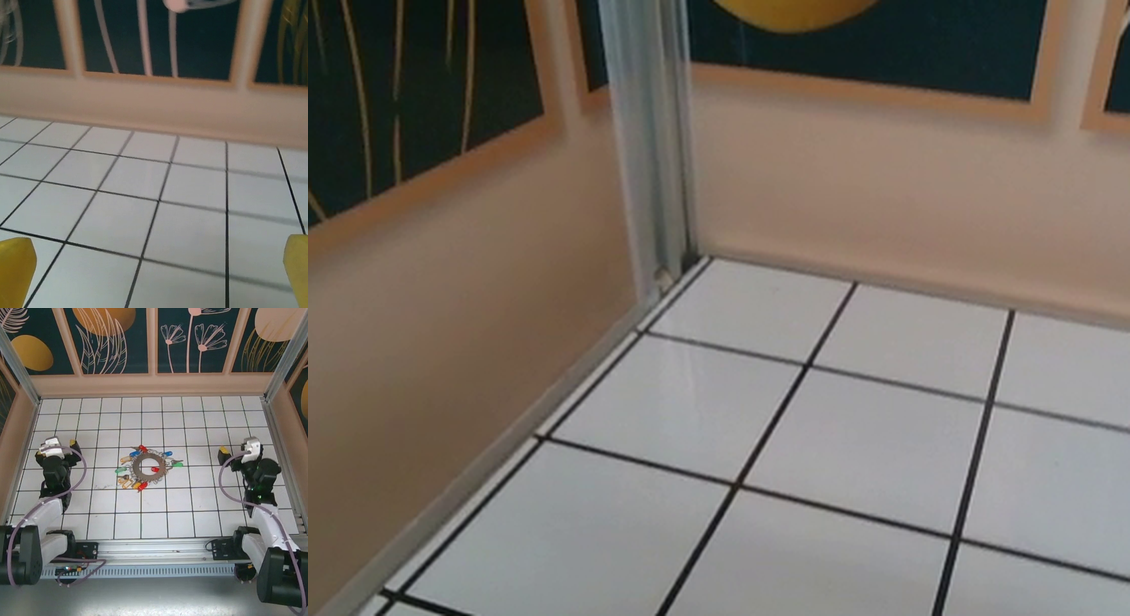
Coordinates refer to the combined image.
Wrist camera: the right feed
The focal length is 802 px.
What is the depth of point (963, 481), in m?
0.365
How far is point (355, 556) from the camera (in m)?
0.350
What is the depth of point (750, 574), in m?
0.319
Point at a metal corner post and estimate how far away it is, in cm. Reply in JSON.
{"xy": [648, 96], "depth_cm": 50.4}
